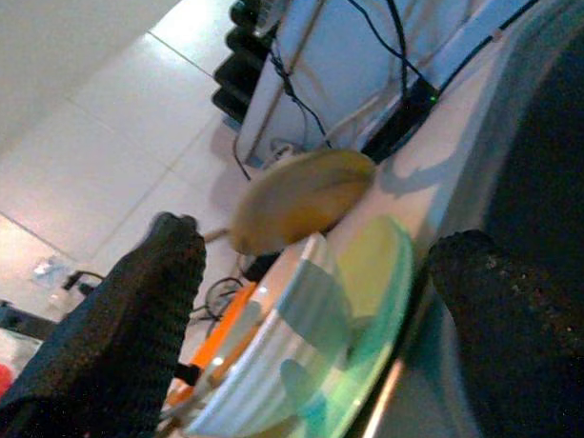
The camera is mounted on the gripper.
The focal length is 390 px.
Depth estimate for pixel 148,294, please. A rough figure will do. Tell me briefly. By my estimate, pixel 148,294 is 67 mm from the camera.
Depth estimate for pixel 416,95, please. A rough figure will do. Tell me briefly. By my estimate, pixel 416,95 is 484 mm from the camera.
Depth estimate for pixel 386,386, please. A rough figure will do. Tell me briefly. By my estimate, pixel 386,386 is 196 mm from the camera.
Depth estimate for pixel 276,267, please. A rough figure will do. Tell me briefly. By my estimate, pixel 276,267 is 333 mm from the camera.
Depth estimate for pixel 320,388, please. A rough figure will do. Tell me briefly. By my estimate, pixel 320,388 is 222 mm from the camera.
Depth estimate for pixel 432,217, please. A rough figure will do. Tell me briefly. By my estimate, pixel 432,217 is 282 mm from the camera.
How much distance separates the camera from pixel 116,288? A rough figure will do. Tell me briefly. Looking through the camera, pixel 116,288 is about 66 mm away.
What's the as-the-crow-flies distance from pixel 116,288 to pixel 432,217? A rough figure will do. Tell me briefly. The distance from pixel 116,288 to pixel 432,217 is 254 mm.
